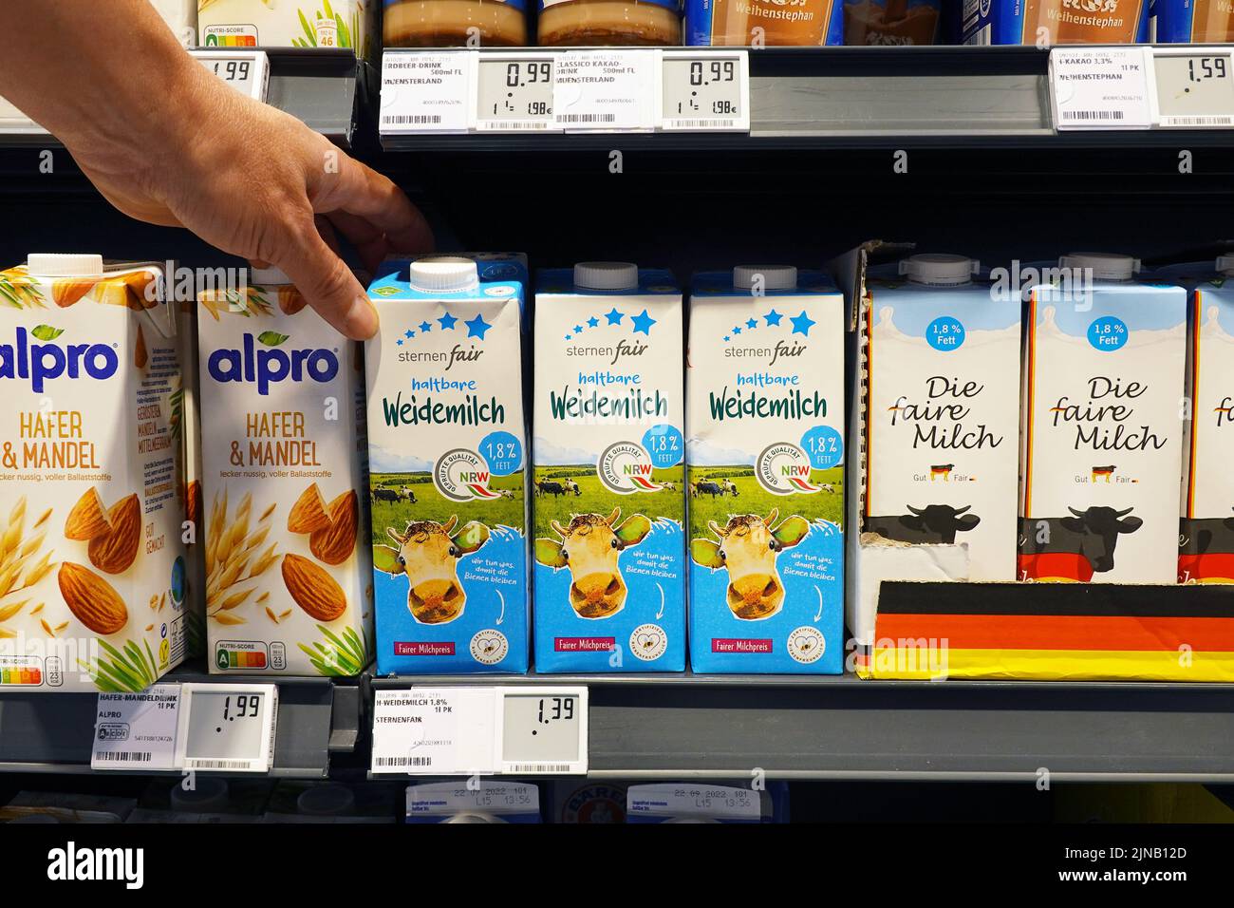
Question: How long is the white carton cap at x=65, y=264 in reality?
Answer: around 3.6 centimetres

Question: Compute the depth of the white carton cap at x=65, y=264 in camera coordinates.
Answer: Roughly 60.8 centimetres.

